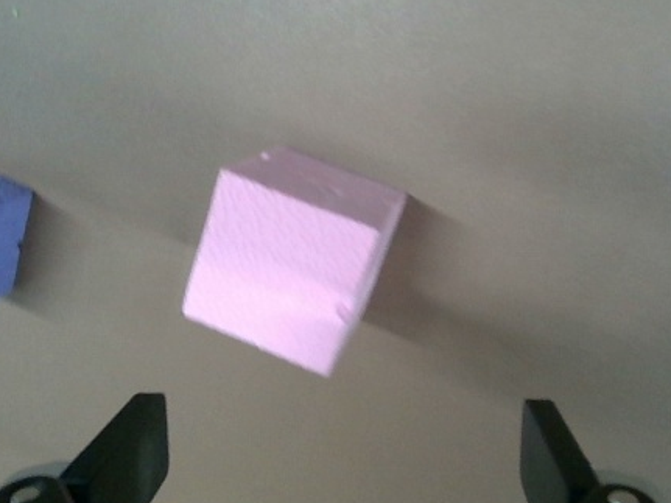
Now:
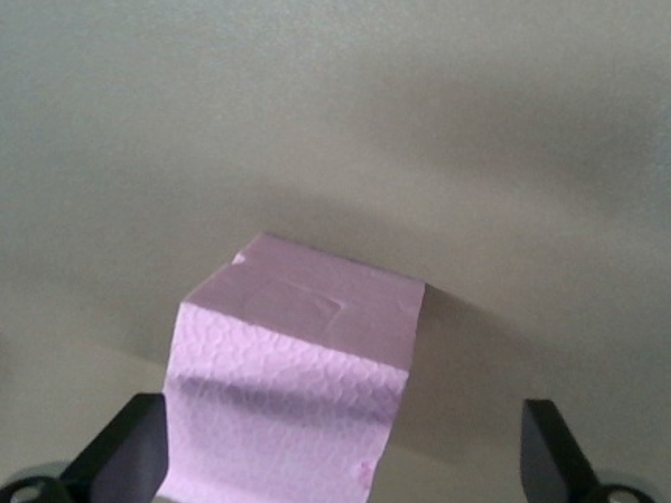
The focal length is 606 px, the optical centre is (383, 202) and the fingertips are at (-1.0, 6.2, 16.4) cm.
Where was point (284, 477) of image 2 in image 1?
[283, 308]
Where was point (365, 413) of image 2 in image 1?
[345, 261]
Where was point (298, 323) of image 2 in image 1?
[303, 194]
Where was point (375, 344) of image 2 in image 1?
[359, 214]
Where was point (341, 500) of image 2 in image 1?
[324, 328]
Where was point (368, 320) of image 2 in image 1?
[357, 202]
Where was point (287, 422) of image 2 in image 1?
[288, 265]
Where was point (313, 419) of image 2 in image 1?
[307, 264]
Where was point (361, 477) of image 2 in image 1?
[339, 310]
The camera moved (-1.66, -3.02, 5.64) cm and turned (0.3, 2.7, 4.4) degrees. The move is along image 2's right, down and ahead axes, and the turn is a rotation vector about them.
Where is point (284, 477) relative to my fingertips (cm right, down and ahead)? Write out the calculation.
Match in image 1: (283, 308)
Lens distortion: small
With the camera's turn undone = (283, 308) rotated by (-0.3, -2.7, -4.4) degrees = (262, 321)
Shift in y = 321 - 477 = -156 px
Pixels from centre = 321 - 202 = 119 px
Depth = (focal length * move down - pixels from centre * move ahead) / shift = (606 * (-3.02) - 119 * 5.64) / (-156) = (-1830.12 - 671.16) / (-156) = -2501.28 / (-156) = 16.0 cm
Right of the camera = (x - centre x) * depth / focal length = (284 - 383) * 16.0 / 606 = -2.6 cm
Down from the camera = (y - centre y) * depth / focal length = (477 - 202) * 16.0 / 606 = 7.3 cm
Offset = (right, down, depth) - fingertips = (-2.6, 7.3, 16.0) - (-1.0, 6.2, 16.4) = (-1.6, 1.1, -0.4) cm
Between the fingers? maybe
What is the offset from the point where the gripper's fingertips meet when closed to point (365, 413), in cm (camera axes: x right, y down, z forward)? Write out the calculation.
Match in image 1: (345, 261)
Lens distortion: small
With the camera's turn undone = (345, 261) rotated by (-0.3, -2.7, -4.4) degrees = (321, 268)
Shift in y = 268 - 413 = -145 px
Pixels from centre = 268 - 202 = 66 px
Depth = (focal length * move down - pixels from centre * move ahead) / shift = (606 * (-3.02) - 66 * 5.64) / (-145) = (-1830.12 - 372.24) / (-145) = -2202.36 / (-145) = 15.2 cm
Right of the camera = (x - centre x) * depth / focal length = (365 - 383) * 15.2 / 606 = -0.5 cm
Down from the camera = (y - centre y) * depth / focal length = (413 - 202) * 15.2 / 606 = 5.3 cm
Offset = (right, down, depth) - fingertips = (-0.5, 5.3, 15.2) - (-1.0, 6.2, 16.4) = (0.5, -0.9, -1.2) cm
Between the fingers? maybe
